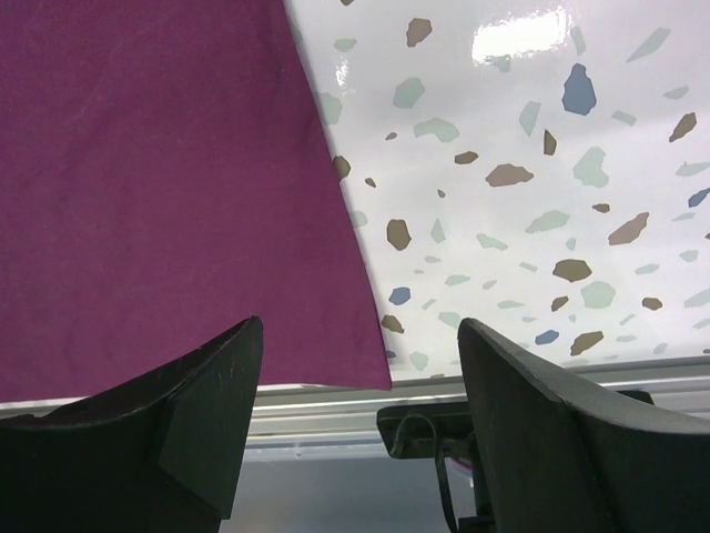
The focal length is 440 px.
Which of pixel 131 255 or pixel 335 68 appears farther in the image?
pixel 131 255

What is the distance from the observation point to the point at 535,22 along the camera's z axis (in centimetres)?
16.0

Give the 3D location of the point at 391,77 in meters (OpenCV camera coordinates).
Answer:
(0.011, -0.080, 0.176)

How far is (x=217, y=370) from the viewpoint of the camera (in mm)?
102

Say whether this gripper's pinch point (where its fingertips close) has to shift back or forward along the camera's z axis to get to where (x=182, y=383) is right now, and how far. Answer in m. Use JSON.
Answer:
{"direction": "back", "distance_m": 0.062}

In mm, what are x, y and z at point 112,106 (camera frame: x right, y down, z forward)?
(-110, -73, 190)

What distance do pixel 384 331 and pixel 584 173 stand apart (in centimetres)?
14.7

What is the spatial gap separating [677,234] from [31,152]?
32.2 centimetres

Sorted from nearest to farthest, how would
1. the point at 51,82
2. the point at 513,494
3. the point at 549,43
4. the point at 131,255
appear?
the point at 513,494, the point at 549,43, the point at 51,82, the point at 131,255

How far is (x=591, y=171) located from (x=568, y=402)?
0.16 metres

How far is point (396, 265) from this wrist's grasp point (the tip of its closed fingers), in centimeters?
10.0

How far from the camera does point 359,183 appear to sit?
0.21m

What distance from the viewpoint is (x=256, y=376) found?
5.50 inches

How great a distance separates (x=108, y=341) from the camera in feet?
1.00

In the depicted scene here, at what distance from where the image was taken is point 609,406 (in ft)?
0.24

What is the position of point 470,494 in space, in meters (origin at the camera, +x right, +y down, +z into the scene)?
(0.076, 0.157, 0.308)

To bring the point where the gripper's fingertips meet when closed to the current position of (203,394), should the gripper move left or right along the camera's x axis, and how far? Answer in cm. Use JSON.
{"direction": "left", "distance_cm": 3.3}

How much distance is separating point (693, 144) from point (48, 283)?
35.5 centimetres

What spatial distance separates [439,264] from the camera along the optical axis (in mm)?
242

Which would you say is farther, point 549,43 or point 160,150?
point 160,150

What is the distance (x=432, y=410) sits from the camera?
0.34 m

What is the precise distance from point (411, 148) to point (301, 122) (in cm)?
5.0

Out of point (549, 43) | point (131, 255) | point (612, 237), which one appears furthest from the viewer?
point (131, 255)

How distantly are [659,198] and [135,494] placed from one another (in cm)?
23.5

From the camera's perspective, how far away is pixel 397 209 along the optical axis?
8.63 inches

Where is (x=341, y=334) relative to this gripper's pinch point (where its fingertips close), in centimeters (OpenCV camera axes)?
(-1.3, 2.2, 13.2)

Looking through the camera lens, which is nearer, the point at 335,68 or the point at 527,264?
the point at 335,68
